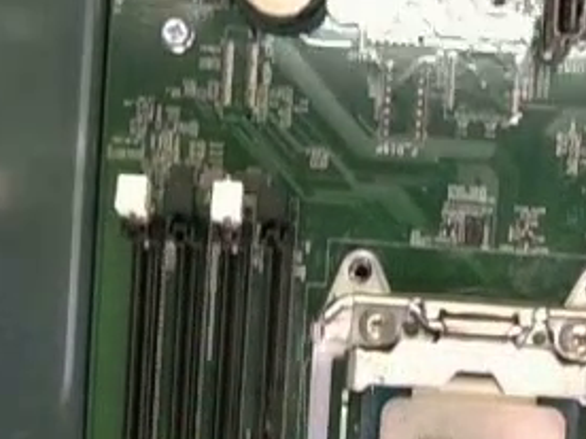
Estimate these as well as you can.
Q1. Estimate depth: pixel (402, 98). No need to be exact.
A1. 20 cm.

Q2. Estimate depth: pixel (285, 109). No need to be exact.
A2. 21 cm.

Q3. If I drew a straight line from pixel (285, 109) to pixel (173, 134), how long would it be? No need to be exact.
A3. 3 cm.

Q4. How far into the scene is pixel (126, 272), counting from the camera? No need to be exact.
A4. 21 cm.

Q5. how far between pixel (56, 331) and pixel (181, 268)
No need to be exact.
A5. 3 cm.

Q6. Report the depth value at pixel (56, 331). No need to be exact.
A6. 19 cm.

